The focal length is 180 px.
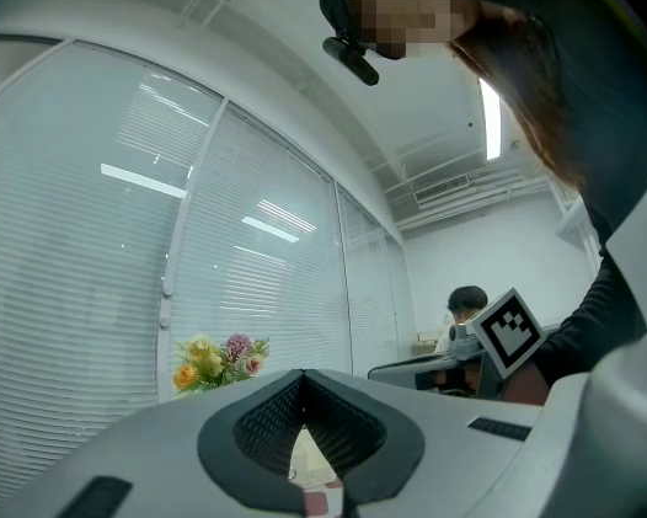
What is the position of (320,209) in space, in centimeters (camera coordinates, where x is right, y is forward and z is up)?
(-1.9, 136.5, 36.4)

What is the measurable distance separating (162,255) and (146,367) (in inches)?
14.02

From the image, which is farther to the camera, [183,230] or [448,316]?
[448,316]

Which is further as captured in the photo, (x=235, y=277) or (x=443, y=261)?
(x=443, y=261)

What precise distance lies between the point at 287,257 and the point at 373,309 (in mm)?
1042

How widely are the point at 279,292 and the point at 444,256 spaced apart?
327.6 centimetres

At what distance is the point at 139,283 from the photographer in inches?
15.58

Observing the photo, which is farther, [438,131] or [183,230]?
[438,131]

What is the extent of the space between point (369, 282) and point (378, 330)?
1.471 feet

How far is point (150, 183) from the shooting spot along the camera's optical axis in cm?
48.4

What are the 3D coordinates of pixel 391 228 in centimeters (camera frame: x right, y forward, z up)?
(111.6, 300.7, 51.3)

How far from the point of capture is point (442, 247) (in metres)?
3.155

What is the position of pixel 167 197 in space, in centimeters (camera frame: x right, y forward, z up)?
(-55.2, 53.1, 24.2)

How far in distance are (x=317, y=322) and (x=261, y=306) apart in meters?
0.380

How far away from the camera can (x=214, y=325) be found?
1.789 feet

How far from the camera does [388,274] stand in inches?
87.15

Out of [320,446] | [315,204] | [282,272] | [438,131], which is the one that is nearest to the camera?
[320,446]

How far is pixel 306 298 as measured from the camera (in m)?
0.968

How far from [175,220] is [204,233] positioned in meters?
0.117

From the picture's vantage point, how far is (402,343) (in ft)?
7.013

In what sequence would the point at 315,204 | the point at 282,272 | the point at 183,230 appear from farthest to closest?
the point at 315,204, the point at 282,272, the point at 183,230

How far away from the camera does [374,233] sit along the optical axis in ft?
7.318

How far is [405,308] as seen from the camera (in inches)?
101.66
